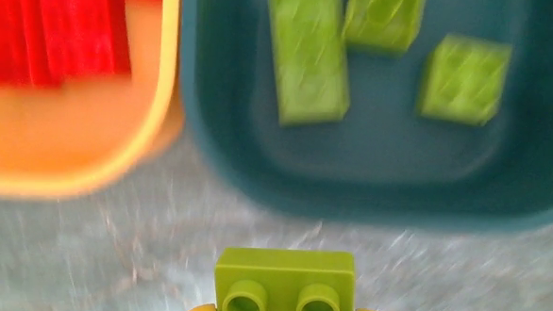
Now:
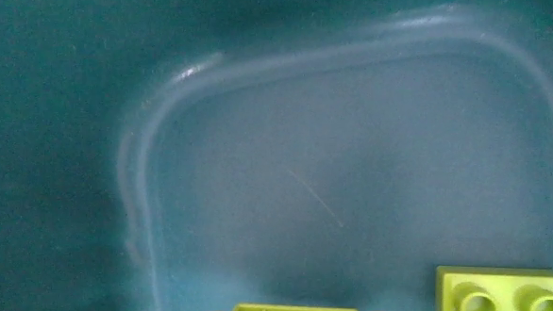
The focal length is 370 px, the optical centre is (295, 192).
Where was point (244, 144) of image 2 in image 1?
out of view
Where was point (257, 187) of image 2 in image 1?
out of view
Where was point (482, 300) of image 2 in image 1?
out of view
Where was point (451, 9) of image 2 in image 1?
out of view
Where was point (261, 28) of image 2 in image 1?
out of view
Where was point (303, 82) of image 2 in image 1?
out of view
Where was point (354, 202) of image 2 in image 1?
out of view
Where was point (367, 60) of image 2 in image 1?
out of view
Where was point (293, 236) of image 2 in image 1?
out of view
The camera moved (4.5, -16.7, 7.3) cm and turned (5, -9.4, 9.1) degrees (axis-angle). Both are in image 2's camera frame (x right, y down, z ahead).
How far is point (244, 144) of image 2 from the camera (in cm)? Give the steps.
Match in image 1: out of view, so can't triangulate
Depth ≈ 11.5 cm
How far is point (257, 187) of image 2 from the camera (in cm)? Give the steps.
Match in image 1: out of view, so can't triangulate
Depth ≈ 11.5 cm
